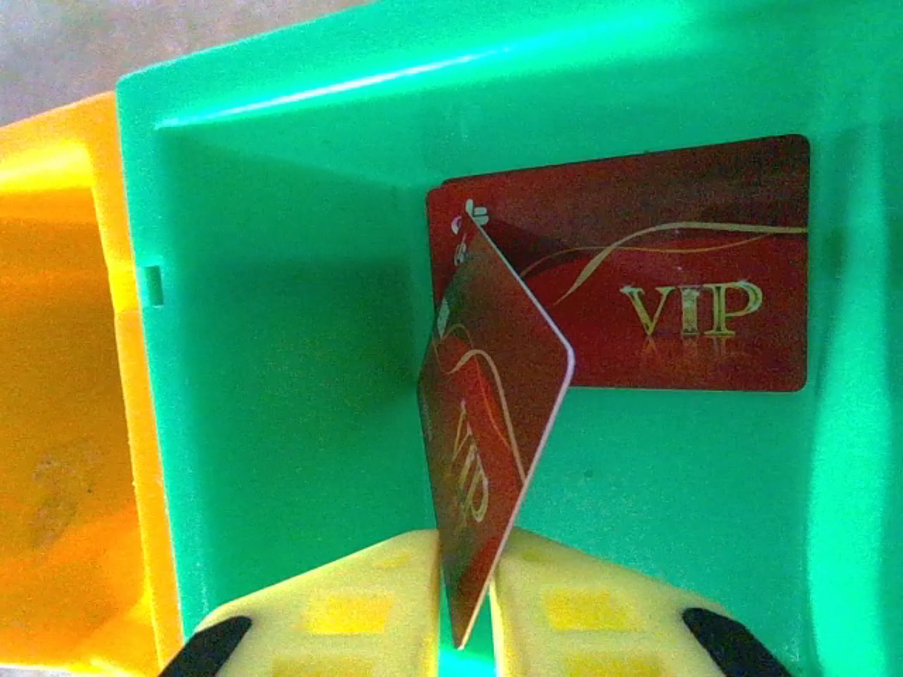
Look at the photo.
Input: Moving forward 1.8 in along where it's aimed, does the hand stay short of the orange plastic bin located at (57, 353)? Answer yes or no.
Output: yes
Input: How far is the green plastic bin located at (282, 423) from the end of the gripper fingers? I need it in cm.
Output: 4.6 cm
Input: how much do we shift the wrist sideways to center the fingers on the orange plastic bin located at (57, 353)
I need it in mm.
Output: 136 mm to the left
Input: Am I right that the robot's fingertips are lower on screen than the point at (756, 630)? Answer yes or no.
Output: no
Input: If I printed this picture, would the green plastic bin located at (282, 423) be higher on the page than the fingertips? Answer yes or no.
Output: yes
